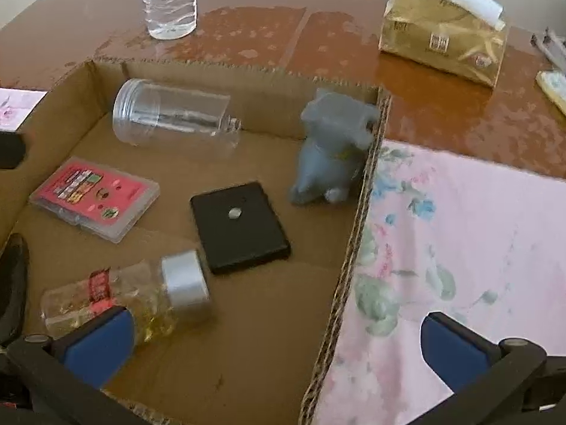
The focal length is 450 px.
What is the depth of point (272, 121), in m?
0.345
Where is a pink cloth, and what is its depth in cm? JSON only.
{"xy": [492, 219], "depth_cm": 31.0}
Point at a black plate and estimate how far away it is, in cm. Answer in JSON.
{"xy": [241, 228], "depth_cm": 28.1}
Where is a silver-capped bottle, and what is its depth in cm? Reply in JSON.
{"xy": [127, 294], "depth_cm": 21.5}
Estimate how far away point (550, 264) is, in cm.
28.2
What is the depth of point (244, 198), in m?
0.299
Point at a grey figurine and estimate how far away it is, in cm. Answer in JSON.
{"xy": [330, 147], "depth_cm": 26.4}
